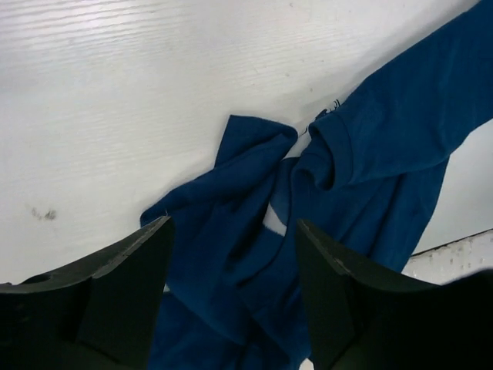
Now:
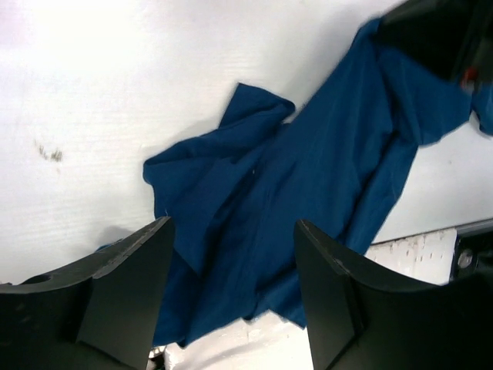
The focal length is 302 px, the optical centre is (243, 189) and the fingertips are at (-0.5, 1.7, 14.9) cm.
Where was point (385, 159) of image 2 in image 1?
[408, 176]
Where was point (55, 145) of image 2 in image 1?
[48, 204]
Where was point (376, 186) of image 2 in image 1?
[401, 204]
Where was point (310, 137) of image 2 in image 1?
[316, 166]
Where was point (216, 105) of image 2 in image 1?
[209, 144]
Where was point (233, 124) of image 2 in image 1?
[229, 162]
